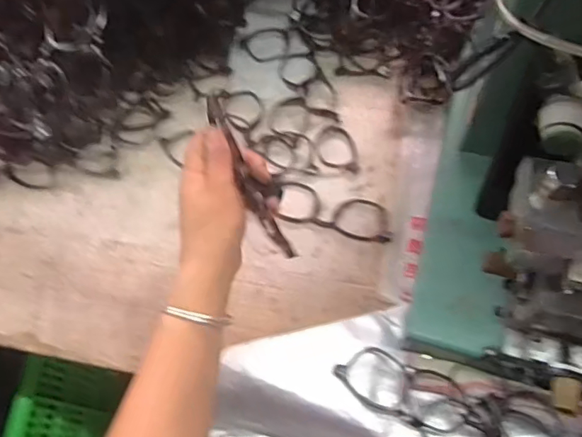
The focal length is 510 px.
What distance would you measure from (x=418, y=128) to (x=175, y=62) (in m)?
0.347

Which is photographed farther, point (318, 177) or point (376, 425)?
point (318, 177)

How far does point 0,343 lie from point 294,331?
0.329m

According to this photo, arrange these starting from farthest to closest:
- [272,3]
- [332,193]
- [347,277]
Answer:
1. [272,3]
2. [332,193]
3. [347,277]

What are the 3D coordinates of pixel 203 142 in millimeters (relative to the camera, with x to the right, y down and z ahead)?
(-77, -69, 452)

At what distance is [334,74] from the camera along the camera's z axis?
2.380 ft

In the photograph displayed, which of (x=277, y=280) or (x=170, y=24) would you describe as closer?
(x=277, y=280)

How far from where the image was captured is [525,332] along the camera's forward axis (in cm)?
43.6

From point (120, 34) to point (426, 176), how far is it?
0.433 meters

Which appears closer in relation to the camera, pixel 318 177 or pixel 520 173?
pixel 520 173

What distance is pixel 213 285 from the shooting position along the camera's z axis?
1.395ft

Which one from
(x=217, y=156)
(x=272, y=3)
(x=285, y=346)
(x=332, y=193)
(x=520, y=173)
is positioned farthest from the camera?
(x=272, y=3)

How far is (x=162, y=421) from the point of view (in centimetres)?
37.9

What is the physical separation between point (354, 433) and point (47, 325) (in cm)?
35.0

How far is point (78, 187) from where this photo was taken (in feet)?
2.143

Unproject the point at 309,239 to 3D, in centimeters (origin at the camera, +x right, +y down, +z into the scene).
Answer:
(2.2, 2.3, 58.1)

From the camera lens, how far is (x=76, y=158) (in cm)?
67.1

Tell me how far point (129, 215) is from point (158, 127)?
13.1cm

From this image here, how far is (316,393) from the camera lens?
1.588 feet

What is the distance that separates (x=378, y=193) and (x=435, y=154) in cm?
9.4

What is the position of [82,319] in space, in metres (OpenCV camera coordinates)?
(-0.230, 0.110, 0.573)

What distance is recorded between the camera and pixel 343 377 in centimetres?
48.4

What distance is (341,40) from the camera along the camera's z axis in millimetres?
727
